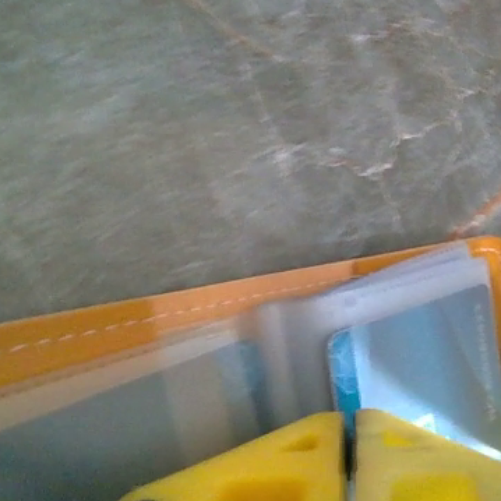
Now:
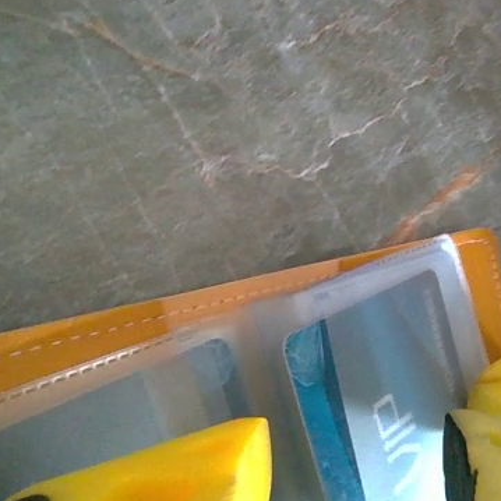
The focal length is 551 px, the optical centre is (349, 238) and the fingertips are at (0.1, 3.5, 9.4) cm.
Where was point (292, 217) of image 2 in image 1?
[357, 216]
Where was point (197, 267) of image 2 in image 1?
[268, 260]
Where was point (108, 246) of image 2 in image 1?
[184, 228]
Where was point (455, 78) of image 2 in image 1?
out of view
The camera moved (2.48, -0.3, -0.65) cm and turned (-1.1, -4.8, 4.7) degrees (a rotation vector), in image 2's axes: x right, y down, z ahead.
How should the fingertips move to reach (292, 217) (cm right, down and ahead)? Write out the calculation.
Match in image 1: (357, 216)
Lens distortion: small
Corrected for the turn = (357, 216) rotated by (1.1, 4.8, -4.7) degrees = (401, 203)
Parallax in x = 401 - 292 = 109 px
Pixels from centre = 401 - 349 = 52 px
Depth = (focal length · move right - pixels from centre · move ahead) / parallax = (551 · 2.48 - 52 · (-0.65)) / 109 = (1366.48 - (-33.8)) / 109 = 1400.28 / 109 = 12.8 cm
Right of the camera = (x - centre x) · depth / focal length = (292 - 349) · 12.8 / 551 = -1.3 cm
Down from the camera = (y - centre y) · depth / focal length = (217 - 238) · 12.8 / 551 = -0.5 cm
From the fingertips = (right, down, depth) - fingertips = (-1.3, -0.5, 12.8) - (0.1, 3.5, 9.4) = (-1.4, -4.0, 3.4) cm
Between the fingers? no
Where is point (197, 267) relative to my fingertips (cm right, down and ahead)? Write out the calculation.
Match in image 1: (268, 260)
Lens distortion: small
Corrected for the turn = (268, 260) rotated by (1.1, 4.8, -4.7) degrees = (316, 254)
Parallax in x = 316 - 197 = 119 px
Pixels from centre = 316 - 349 = -33 px
Depth = (focal length · move right - pixels from centre · move ahead) / parallax = (551 · 2.48 - (-33) · (-0.65)) / 119 = (1366.48 - 21.45) / 119 = 1345.03 / 119 = 11.3 cm
Right of the camera = (x - centre x) · depth / focal length = (197 - 349) · 11.3 / 551 = -3.1 cm
Down from the camera = (y - centre y) · depth / focal length = (267 - 238) · 11.3 / 551 = 0.6 cm
From the fingertips = (right, down, depth) - fingertips = (-3.1, 0.6, 11.3) - (0.1, 3.5, 9.4) = (-3.2, -2.9, 1.9) cm
Between the fingers? no
